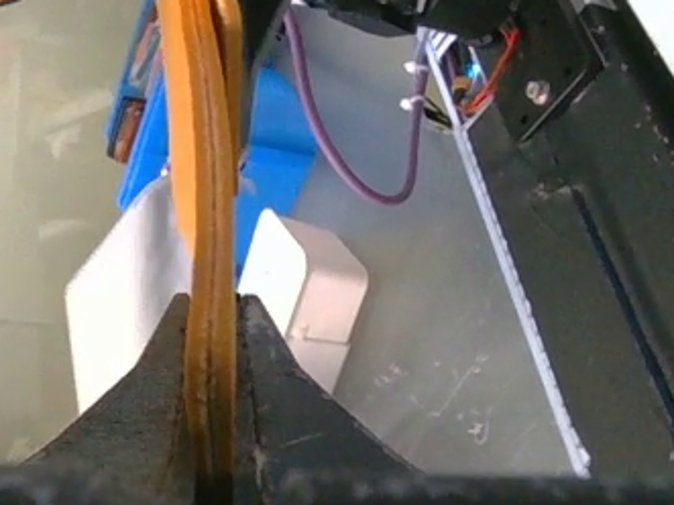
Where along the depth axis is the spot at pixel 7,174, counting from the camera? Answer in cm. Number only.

147.3

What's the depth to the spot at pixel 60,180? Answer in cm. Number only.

152.1

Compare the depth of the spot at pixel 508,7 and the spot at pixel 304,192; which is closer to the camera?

spot at pixel 508,7

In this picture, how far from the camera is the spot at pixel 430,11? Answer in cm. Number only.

51.7

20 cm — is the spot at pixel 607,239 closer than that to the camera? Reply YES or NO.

NO

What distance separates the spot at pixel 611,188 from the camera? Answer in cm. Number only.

47.1

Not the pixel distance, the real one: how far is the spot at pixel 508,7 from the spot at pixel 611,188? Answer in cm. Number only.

13.7

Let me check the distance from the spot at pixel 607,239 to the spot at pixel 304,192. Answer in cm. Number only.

35.8

